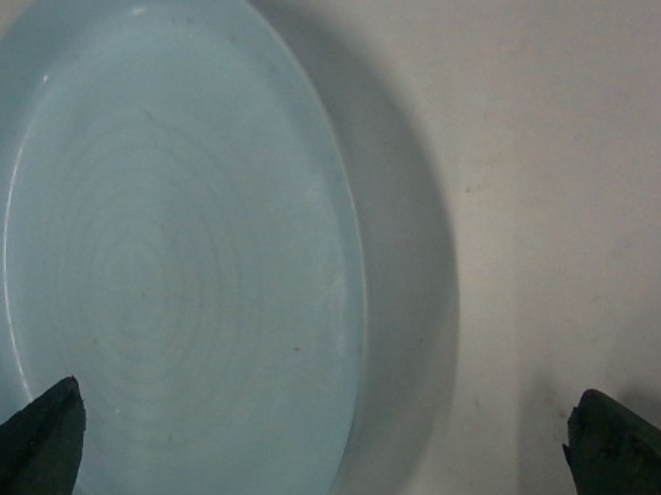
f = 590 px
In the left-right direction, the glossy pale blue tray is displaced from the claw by 5 centimetres to the left.
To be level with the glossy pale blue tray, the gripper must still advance 8 centimetres.
